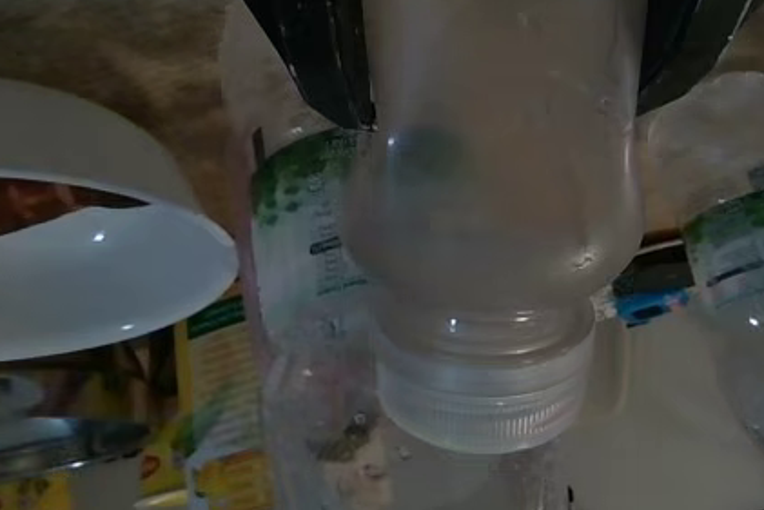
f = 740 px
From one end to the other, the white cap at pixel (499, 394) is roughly 2.8 centimeters.
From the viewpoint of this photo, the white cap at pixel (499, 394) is 8.9 centimeters away.
